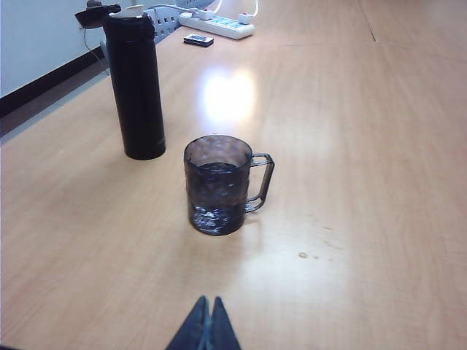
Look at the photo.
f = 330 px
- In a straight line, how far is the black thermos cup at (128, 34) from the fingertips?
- 39.8 cm
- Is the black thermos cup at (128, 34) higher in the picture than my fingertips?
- yes
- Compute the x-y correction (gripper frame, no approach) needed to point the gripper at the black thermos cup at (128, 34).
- left by 12.5 cm, up by 7.2 cm
